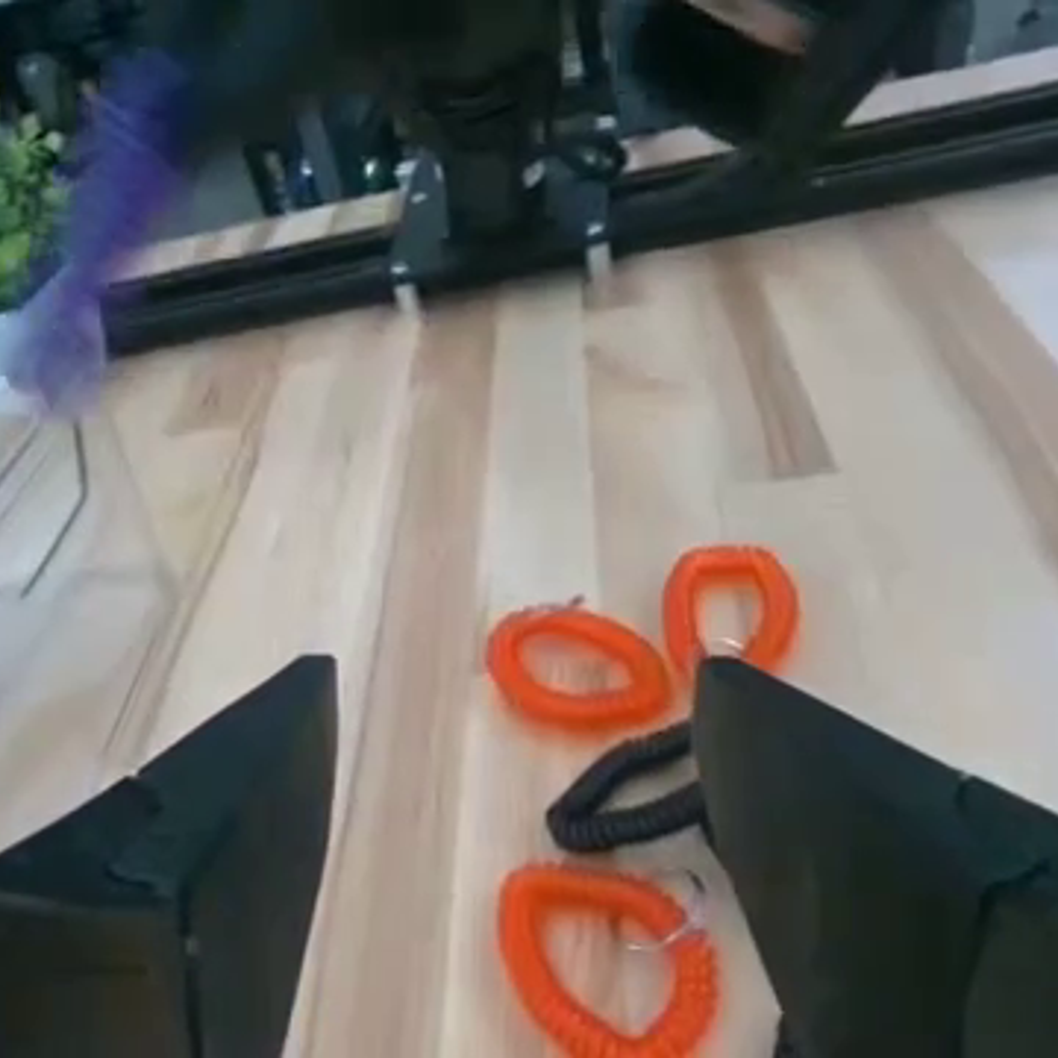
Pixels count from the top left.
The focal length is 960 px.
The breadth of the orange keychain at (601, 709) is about 2.2 inches.
